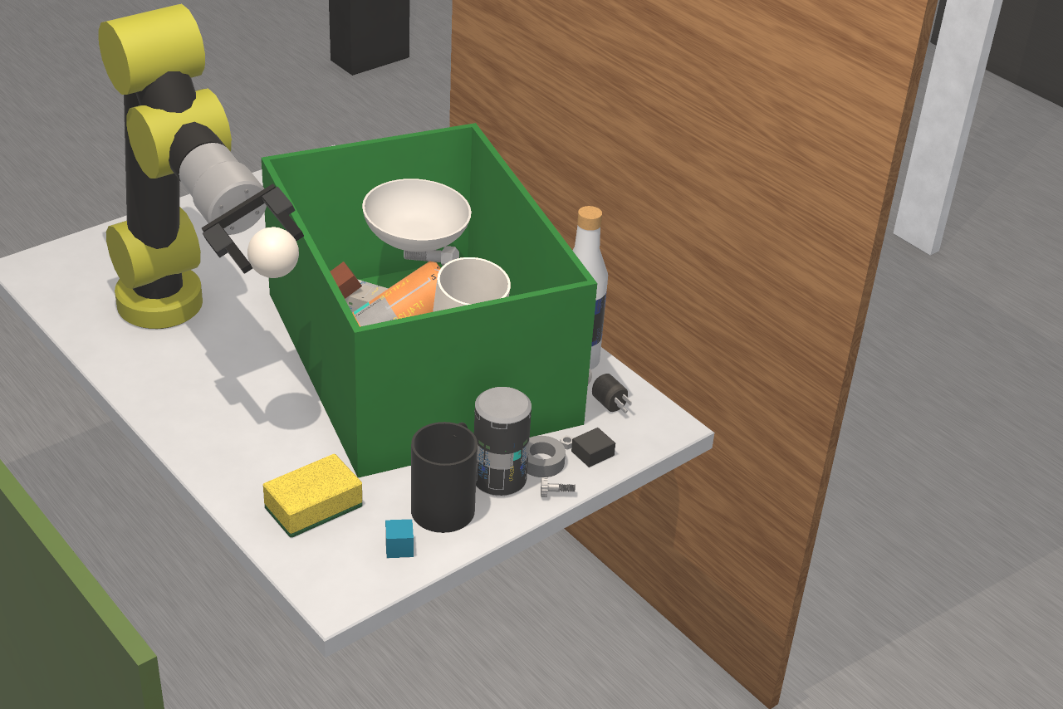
Estimate how far from the lens the cube at (x=345, y=280) is.
2.07 meters
Is the charger at (x=610, y=393) further back in the scene than the spot at (x=12, y=371)?
No
Estimate, in the real 3D scene, the distance from the charger at (x=610, y=393) to the mug at (x=441, y=483).
0.31 meters
